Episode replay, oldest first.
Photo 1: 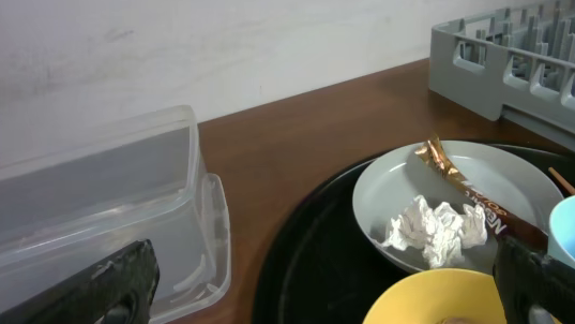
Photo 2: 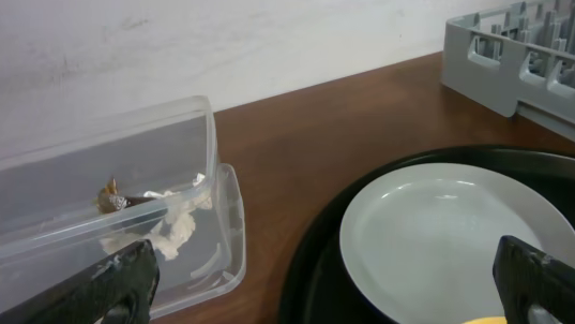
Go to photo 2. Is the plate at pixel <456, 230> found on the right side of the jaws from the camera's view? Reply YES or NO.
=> YES
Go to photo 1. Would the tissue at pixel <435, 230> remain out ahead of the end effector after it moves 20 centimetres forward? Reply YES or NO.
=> NO
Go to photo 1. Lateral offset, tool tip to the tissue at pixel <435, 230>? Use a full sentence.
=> The lateral offset of the tissue at pixel <435, 230> from the gripper fingertips is 8.5 centimetres right.
